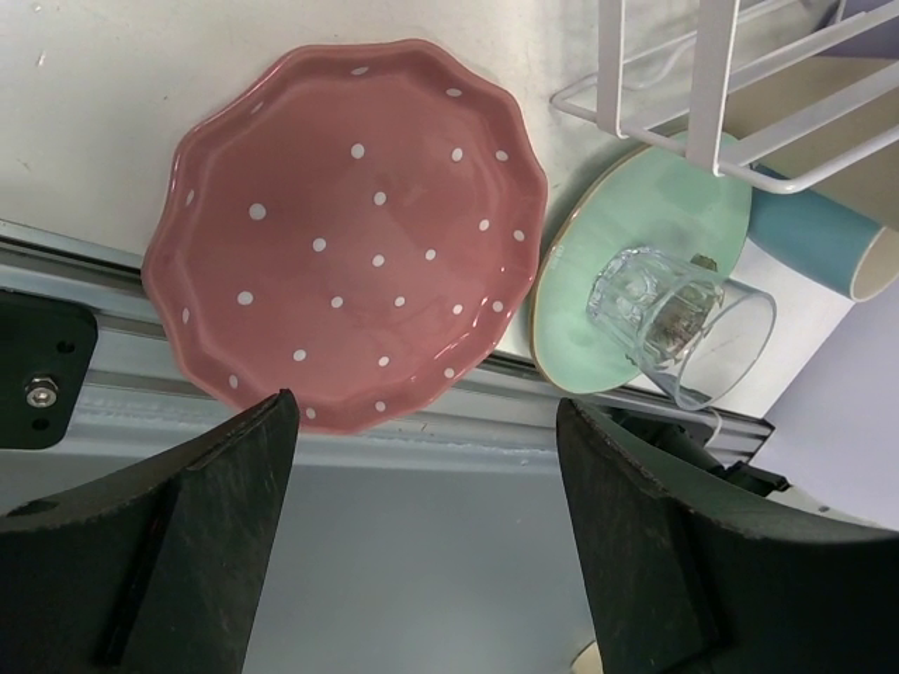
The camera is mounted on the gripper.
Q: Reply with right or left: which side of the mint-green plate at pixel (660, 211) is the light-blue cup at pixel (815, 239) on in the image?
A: right
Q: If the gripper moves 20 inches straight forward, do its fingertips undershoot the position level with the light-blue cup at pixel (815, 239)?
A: no
